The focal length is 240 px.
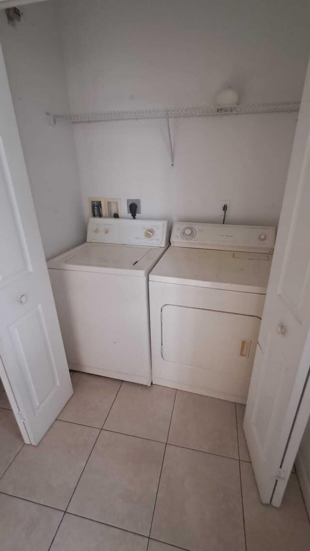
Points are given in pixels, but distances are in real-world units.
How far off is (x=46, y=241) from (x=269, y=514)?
191 centimetres

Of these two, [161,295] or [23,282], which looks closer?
[23,282]

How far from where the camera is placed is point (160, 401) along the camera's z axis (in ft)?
5.27

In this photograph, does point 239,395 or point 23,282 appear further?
point 239,395

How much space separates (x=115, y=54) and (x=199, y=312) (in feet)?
5.98

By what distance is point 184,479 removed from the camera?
120cm

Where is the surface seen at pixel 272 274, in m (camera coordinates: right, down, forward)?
(0.50, 0.00, 1.01)

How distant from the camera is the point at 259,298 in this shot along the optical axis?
4.02 feet

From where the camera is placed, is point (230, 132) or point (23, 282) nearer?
point (23, 282)

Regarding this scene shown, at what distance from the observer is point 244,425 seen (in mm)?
1374

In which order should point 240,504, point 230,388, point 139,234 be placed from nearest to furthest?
1. point 240,504
2. point 230,388
3. point 139,234

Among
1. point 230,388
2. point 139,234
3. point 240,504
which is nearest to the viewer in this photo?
point 240,504

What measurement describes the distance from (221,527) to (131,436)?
584 millimetres

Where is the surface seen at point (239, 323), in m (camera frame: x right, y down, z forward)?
(0.47, 0.27, 1.32)

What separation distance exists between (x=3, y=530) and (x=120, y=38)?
2788 mm

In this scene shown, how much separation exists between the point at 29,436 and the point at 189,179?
1.95 metres

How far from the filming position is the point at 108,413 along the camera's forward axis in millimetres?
1541

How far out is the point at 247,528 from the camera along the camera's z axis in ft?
3.37

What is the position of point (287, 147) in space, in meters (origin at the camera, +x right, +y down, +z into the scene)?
(0.88, -0.85, 1.57)

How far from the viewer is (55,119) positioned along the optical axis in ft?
5.39

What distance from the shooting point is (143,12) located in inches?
59.1

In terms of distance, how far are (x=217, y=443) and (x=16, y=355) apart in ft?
3.92

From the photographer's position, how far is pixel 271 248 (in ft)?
5.35
